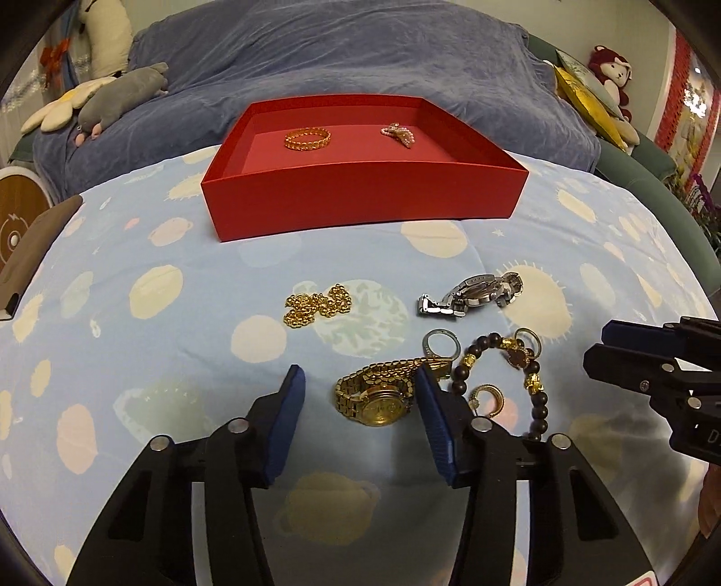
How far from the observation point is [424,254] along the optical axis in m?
0.179

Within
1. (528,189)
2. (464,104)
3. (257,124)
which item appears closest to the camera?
(528,189)

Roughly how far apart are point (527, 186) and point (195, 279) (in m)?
0.342

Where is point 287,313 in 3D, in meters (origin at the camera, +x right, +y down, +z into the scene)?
(-0.039, 0.005, 0.144)

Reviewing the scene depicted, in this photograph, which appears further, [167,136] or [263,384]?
[167,136]

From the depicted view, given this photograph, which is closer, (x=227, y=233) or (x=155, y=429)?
(x=155, y=429)

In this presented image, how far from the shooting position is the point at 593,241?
0.723ft

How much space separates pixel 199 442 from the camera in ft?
0.233

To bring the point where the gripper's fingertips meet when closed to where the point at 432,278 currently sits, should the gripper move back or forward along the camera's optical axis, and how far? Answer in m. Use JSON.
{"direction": "forward", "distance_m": 0.037}

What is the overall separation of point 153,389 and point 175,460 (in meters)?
0.073

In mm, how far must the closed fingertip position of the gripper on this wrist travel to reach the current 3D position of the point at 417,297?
57

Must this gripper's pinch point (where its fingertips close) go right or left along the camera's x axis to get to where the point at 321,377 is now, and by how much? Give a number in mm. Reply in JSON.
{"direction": "left", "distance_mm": 19}

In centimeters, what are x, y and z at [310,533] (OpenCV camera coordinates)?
(-2.1, 9.2, 8.2)

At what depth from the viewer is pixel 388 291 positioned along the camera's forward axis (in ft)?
0.522

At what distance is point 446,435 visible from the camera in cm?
7.5

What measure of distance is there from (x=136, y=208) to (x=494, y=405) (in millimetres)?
342

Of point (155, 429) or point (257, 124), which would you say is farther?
point (257, 124)

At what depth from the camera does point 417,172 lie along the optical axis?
166 mm

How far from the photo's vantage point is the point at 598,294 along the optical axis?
6.82 inches

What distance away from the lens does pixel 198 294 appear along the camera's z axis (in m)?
0.149

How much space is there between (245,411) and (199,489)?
0.149 ft

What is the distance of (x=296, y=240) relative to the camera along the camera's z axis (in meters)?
0.180

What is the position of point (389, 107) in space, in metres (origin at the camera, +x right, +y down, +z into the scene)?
(0.037, -0.273, 0.318)

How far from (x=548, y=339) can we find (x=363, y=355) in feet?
0.377

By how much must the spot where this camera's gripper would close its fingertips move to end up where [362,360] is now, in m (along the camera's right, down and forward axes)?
(0.000, -0.007, 0.002)

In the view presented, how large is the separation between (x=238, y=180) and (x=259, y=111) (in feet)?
0.770

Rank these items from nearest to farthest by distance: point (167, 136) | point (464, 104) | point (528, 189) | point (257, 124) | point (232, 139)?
point (232, 139)
point (528, 189)
point (257, 124)
point (167, 136)
point (464, 104)
